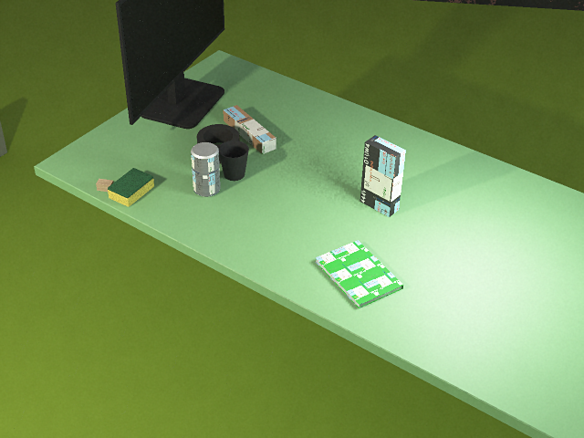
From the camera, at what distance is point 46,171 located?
231.1 centimetres

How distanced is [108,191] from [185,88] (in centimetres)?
50.6

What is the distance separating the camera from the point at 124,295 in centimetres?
297.0

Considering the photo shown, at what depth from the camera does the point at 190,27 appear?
2.467 metres

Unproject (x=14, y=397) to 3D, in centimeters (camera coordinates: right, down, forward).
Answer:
(-79.9, 51.3, 264.5)

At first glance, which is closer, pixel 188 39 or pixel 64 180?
pixel 64 180

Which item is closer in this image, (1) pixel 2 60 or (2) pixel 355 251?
(2) pixel 355 251

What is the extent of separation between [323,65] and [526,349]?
7.998ft

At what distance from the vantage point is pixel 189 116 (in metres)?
2.491

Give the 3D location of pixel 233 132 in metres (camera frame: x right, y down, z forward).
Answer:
(-0.152, -0.222, 2.368)

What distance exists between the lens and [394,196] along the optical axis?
2.163m

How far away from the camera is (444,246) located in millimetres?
2115

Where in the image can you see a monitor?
(165, 57)

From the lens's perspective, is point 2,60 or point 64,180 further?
point 2,60

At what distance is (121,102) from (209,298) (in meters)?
1.229

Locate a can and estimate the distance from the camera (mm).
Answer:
(205, 169), 2182 mm

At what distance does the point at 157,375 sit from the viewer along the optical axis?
271.6 cm

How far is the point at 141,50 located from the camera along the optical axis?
7.376 feet

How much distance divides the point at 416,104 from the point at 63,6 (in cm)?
183.4
